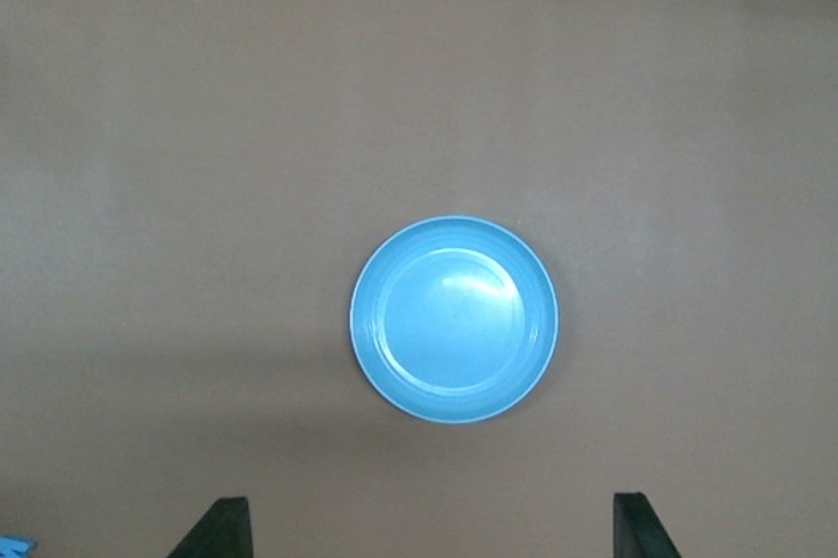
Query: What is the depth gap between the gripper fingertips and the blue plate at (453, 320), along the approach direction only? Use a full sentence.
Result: In the pointing direction, the distance still to close between the jaws and the blue plate at (453, 320) is 17.3 inches.
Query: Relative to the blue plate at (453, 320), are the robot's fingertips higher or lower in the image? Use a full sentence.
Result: In the image, the robot's fingertips appear lower than the blue plate at (453, 320).
